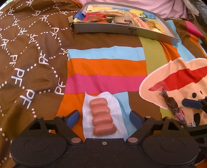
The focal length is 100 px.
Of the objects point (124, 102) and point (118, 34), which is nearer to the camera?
point (124, 102)

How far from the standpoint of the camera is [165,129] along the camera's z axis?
6.6 cm

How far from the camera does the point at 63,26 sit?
212 millimetres

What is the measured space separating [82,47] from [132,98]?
177 millimetres

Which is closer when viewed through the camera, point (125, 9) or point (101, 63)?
point (101, 63)

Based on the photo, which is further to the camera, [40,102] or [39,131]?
[40,102]

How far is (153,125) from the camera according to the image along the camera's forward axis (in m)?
0.08

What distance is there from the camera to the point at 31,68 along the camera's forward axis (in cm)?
15.0

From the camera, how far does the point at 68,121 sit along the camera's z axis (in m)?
0.10

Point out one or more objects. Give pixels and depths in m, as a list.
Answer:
- tray (124, 30): 0.233 m
- blanket (106, 69): 0.201 m
- sausage pack (102, 116): 0.130 m

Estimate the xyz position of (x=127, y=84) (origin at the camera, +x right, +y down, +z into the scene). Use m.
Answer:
(0.048, -0.010, 0.200)

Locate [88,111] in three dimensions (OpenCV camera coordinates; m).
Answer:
(-0.025, 0.035, 0.143)

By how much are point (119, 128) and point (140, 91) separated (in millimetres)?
104

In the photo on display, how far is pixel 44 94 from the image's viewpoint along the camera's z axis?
6.04 inches

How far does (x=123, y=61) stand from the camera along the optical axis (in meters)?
0.21

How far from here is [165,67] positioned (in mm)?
225

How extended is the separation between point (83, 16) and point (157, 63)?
0.942ft

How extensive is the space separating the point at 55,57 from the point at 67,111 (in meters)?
0.13
